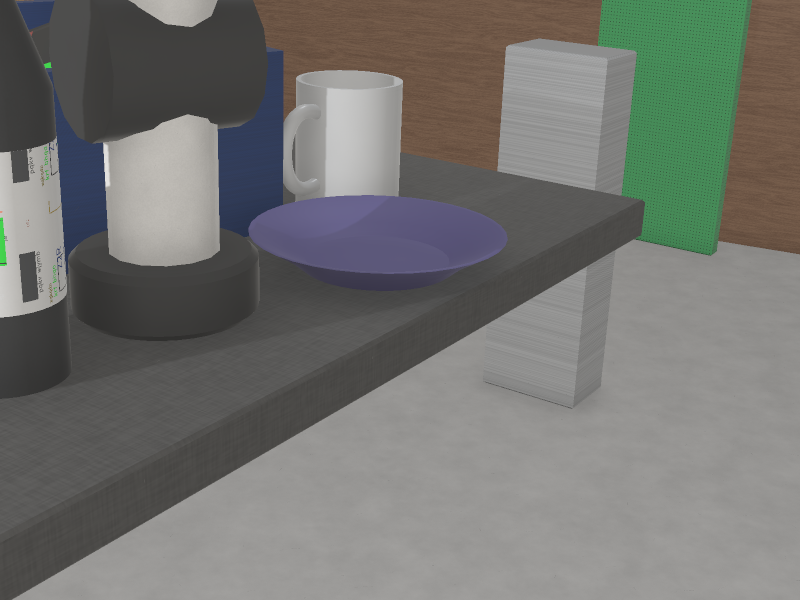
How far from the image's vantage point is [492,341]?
2269 mm

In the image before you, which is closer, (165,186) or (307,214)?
(165,186)

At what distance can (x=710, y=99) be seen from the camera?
2998 millimetres

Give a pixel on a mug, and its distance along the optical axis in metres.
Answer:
(344, 135), 0.798 metres

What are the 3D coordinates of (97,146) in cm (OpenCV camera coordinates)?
(-17.7, -9.0, 68.4)

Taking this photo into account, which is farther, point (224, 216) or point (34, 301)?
point (224, 216)

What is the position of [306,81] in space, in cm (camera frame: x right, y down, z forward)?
(-6.7, -15.6, 83.7)

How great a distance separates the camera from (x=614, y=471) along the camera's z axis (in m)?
1.99

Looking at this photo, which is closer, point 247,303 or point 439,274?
point 247,303

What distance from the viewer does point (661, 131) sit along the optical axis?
10.157ft

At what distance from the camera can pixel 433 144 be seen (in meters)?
3.53

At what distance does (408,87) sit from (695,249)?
990 mm

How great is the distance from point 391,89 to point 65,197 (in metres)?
0.24

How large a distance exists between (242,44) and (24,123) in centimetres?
12.9

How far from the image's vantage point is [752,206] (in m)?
3.18

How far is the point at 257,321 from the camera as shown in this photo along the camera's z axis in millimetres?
637

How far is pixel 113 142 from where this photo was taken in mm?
594

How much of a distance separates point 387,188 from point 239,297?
0.762 ft
